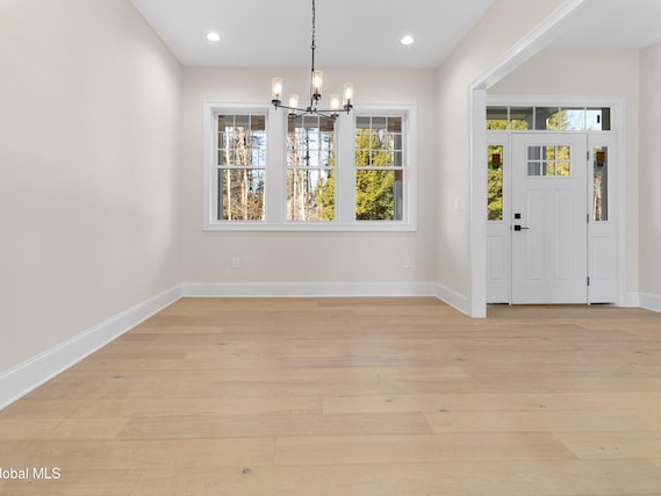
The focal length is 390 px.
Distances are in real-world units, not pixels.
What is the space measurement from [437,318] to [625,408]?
2.01 m

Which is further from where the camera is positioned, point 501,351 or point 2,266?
point 501,351

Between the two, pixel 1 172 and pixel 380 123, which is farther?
pixel 380 123

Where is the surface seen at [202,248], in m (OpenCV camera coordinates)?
(-1.68, 0.00, 5.07)

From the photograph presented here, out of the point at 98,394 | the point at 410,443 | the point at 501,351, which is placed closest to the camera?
the point at 410,443

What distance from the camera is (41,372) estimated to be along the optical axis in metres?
2.20

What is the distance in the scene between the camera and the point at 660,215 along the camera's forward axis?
14.8 feet

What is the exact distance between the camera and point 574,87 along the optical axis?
478cm

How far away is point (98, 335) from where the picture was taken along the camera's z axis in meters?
2.87

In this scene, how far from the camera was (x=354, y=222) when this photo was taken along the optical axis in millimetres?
5254

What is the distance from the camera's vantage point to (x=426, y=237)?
208 inches

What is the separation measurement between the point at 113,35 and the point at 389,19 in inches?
101

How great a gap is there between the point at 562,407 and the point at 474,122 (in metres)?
2.95

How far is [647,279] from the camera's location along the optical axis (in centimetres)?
468

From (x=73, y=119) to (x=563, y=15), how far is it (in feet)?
11.0

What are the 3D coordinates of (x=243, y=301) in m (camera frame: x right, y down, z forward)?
(-1.09, 0.67, 4.84)

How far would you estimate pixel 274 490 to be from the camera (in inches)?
52.2

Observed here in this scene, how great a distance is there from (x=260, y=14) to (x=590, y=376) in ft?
13.2

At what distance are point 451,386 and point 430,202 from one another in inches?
133

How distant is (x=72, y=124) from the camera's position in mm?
2528

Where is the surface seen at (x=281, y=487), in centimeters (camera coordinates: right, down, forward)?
(-17, 82, 134)

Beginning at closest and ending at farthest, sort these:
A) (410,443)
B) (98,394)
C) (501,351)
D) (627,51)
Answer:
(410,443), (98,394), (501,351), (627,51)
